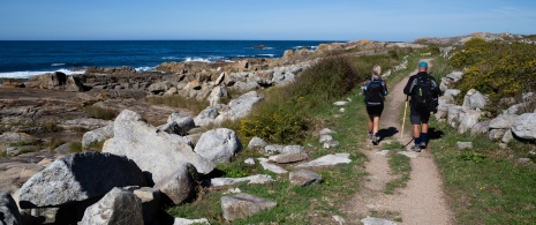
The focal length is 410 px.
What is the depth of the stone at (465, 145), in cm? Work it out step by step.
Endpoints: (456, 144), (472, 145)
Actual span ≈ 38.5 cm
Span in the image = √((472 - 456)² + (145 - 144)²) = 16 px
Distance from the camera = focal length · actual span / span in the image = 410 · 38.5 / 16 = 986.6 cm
